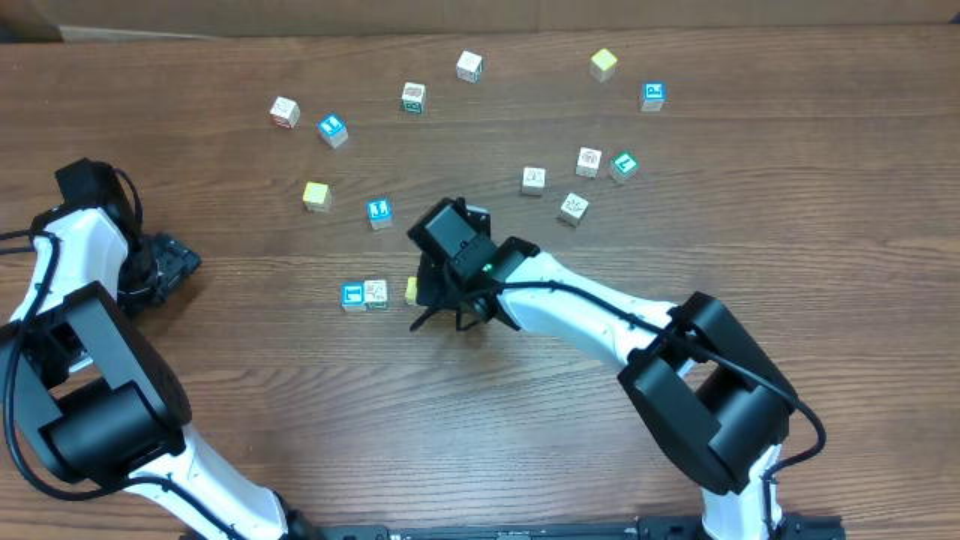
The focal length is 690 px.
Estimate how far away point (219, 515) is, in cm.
59.7
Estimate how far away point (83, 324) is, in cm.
47.7
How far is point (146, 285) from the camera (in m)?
0.785
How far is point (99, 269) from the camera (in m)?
0.569
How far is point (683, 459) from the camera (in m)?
0.512
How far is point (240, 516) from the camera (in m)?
0.615
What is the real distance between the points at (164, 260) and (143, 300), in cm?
5.6
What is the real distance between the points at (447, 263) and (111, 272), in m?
0.313
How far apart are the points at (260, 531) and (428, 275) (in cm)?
32.8
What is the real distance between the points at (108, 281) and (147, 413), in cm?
14.5
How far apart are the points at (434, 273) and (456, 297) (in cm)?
5.9
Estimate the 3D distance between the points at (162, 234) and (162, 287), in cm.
8.7
